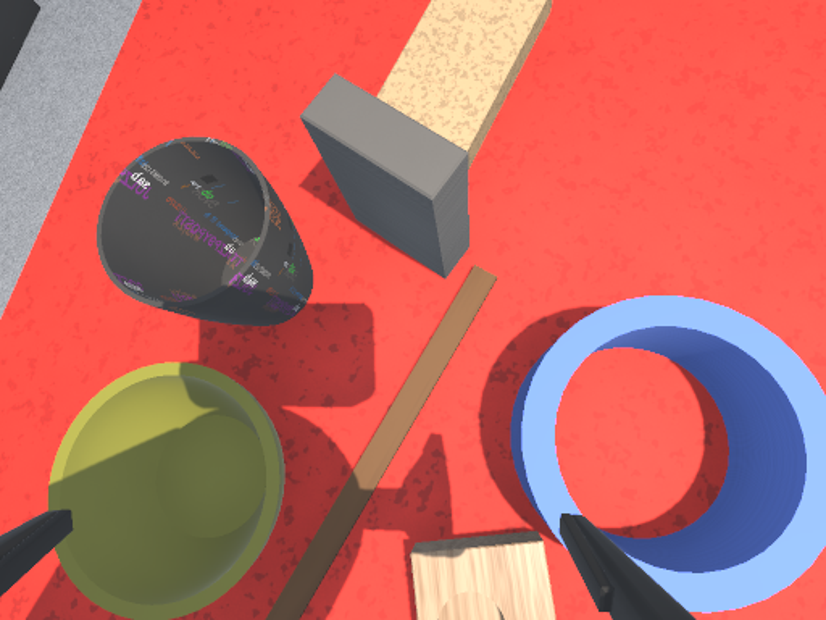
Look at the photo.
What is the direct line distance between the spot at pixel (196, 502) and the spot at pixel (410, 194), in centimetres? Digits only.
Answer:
16.0
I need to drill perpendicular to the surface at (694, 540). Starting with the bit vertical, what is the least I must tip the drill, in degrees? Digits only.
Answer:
90
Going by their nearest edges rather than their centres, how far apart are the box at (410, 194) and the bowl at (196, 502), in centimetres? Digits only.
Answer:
8.5
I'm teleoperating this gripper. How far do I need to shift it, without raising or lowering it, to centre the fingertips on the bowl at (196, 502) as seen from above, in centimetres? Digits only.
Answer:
8.2
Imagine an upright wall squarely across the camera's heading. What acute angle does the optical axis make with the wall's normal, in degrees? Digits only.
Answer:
76
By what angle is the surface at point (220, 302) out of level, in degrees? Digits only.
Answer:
89
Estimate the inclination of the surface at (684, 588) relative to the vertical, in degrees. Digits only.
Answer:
90
